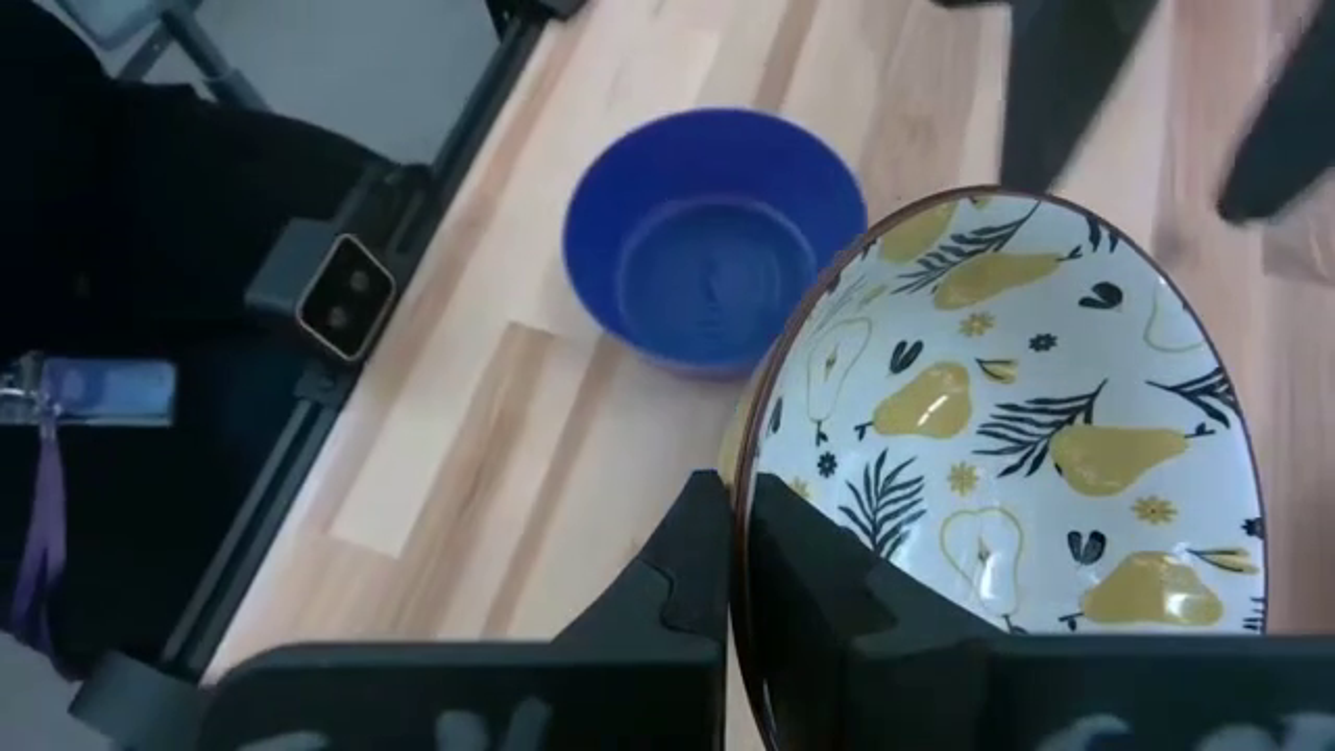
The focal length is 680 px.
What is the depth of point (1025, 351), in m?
0.146
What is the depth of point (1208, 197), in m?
0.297
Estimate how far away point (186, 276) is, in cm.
57.8
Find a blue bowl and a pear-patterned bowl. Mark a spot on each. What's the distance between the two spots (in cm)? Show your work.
Blue bowl: pixel (716, 215), depth ≈ 31.0 cm
Pear-patterned bowl: pixel (993, 416), depth ≈ 14.9 cm
Offset in the image plane ≈ 9.7 cm
Depth offset = 31.0 − 14.9 = 16.1 cm
Straight-line distance = √(offset in the image plane² + depth offset²) = √(9.7² + 16.1²) = 18.8 cm
